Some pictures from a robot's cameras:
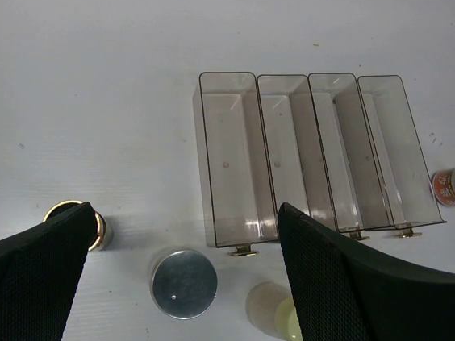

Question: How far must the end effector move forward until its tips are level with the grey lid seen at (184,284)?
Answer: 1.4 centimeters

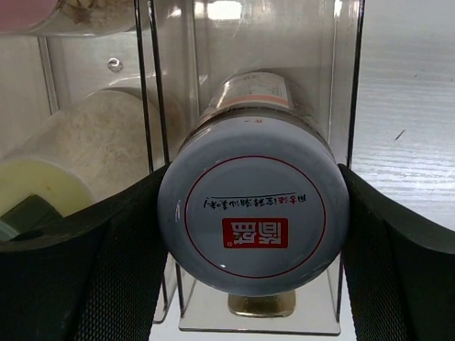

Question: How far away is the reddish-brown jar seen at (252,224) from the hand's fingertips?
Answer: 4.1 centimeters

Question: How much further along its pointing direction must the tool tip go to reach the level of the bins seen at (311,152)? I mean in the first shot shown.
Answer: 25.0 centimeters

